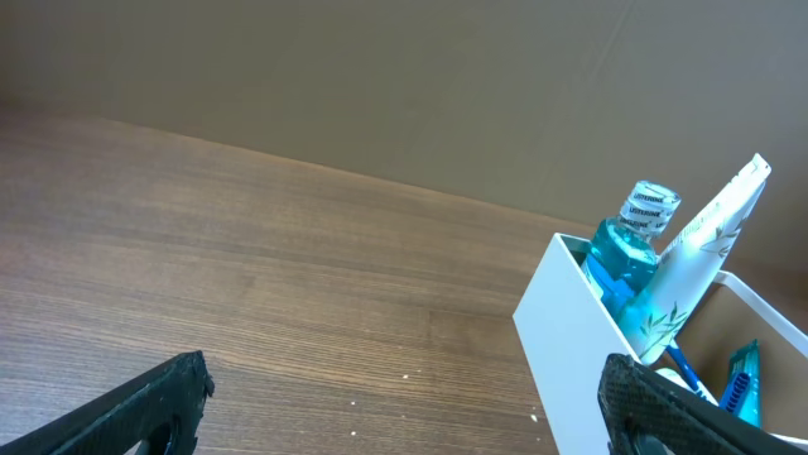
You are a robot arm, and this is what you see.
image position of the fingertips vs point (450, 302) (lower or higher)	lower
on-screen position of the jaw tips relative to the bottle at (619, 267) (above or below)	below
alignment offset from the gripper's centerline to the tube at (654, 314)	8 in to the right; 5 in down
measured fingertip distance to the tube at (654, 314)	12 in
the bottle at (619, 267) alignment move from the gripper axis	6 in to the right; 4 in down
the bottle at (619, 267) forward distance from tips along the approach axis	8 in
